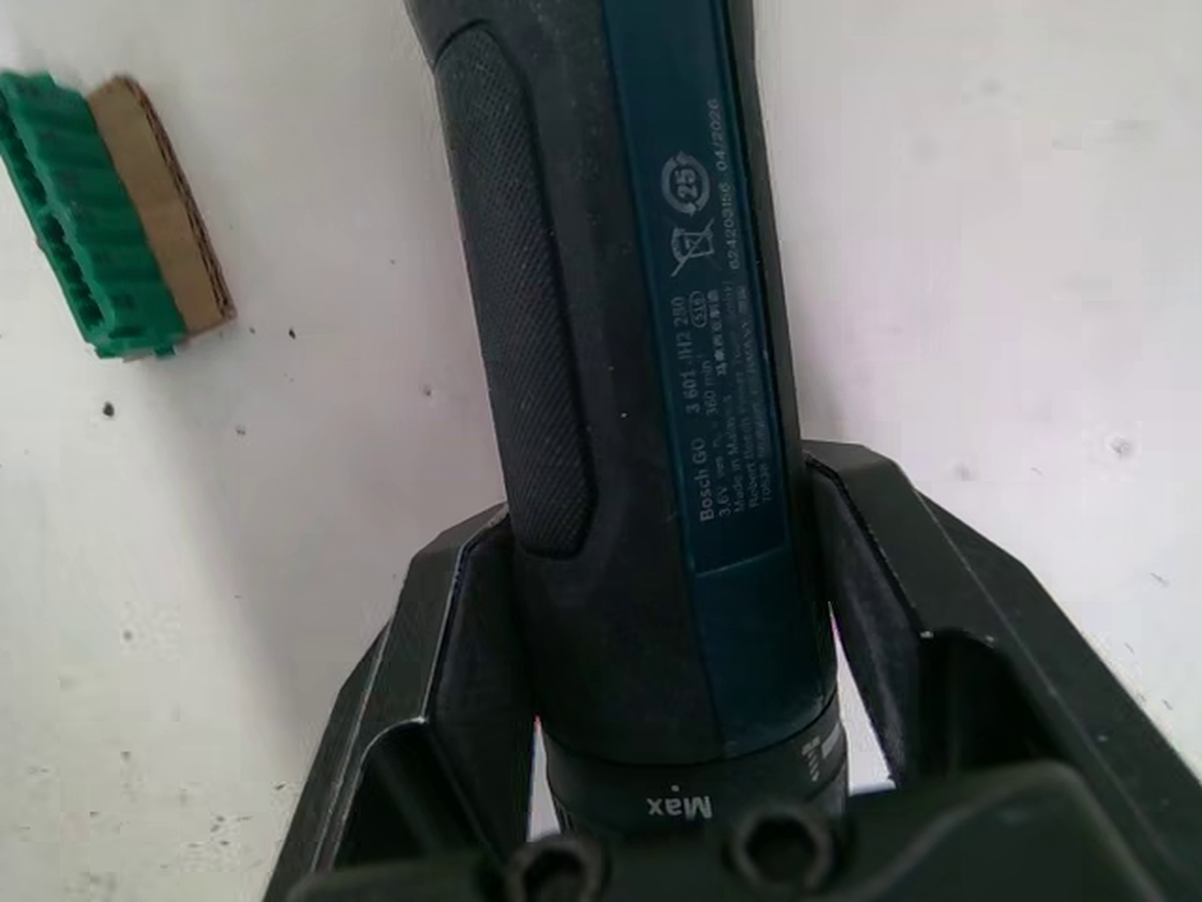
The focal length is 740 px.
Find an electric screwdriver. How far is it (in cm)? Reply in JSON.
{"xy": [603, 126], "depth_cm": 6.9}
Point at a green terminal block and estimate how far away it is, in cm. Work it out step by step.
Location: (81, 211)
Opposite edges: (21, 75), (142, 354)
Span in pixels = sqrt((142 - 21)**2 + (354 - 75)**2) = 304 px
Real span ~ 4.5 cm
Depth = focal length * real span / span in pixels = 740 * 4.5 / 304 = 11.0 cm
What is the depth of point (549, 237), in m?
0.072
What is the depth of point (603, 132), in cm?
6.9
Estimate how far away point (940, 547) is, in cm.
6.7
